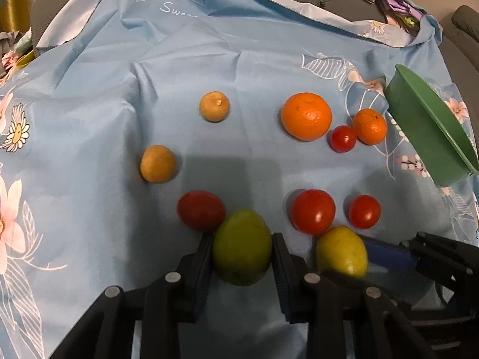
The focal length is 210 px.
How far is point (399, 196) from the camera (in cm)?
17.4
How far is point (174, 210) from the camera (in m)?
0.131
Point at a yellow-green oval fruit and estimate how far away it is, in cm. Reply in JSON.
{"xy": [342, 252], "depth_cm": 10.9}
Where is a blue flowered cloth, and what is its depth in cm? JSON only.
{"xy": [93, 156], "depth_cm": 12.1}
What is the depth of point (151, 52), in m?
0.182
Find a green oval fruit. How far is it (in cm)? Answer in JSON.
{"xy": [243, 247], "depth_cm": 9.6}
